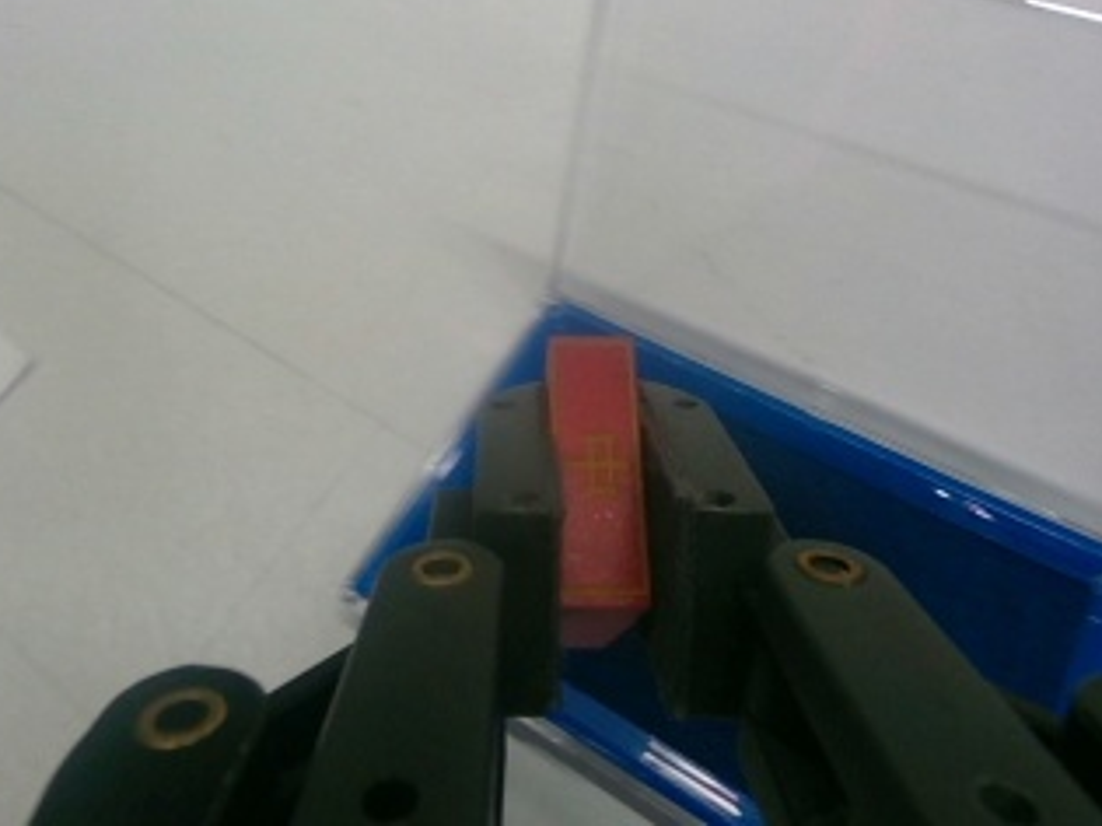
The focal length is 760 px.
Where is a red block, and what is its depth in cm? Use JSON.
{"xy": [589, 362], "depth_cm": 10.3}
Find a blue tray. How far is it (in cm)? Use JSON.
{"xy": [1033, 589], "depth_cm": 14.5}
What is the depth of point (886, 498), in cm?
15.6
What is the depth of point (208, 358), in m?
0.209
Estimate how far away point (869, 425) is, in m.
0.179
